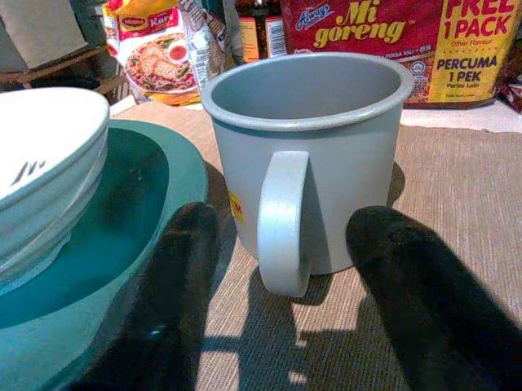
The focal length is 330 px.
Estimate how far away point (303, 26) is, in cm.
27.6
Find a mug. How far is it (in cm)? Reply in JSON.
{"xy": [306, 155], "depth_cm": 10.6}
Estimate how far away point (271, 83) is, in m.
0.170
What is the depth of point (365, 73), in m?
0.152
